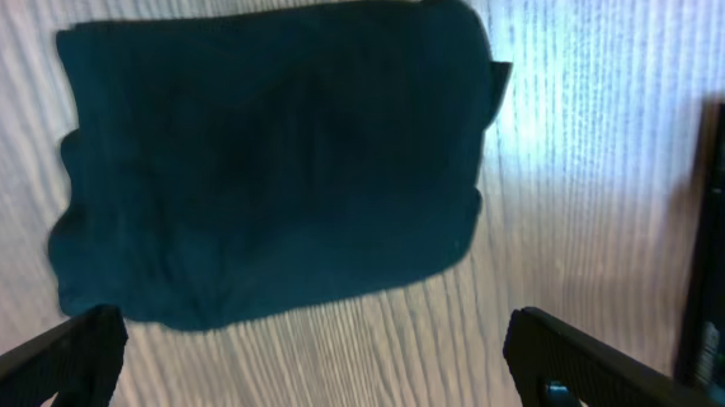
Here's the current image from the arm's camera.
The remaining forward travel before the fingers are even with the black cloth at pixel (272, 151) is 10 centimetres.
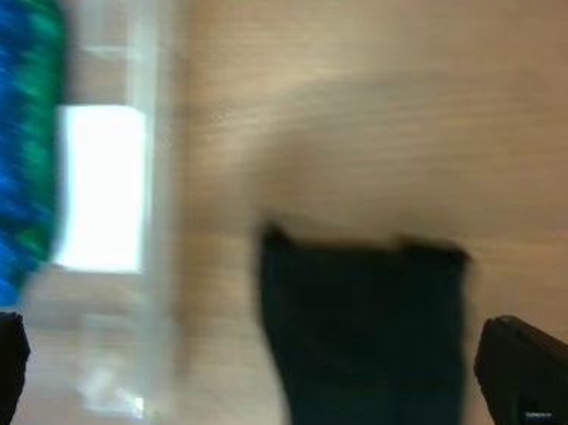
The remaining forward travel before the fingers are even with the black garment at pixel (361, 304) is 21 centimetres.
